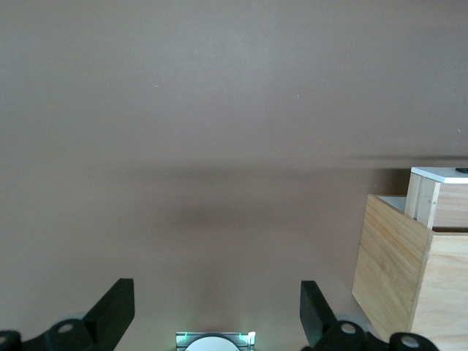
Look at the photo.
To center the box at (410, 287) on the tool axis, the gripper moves 11.7 inches right and 5.6 inches down.
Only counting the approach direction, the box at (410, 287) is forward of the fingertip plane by 11.4 inches.
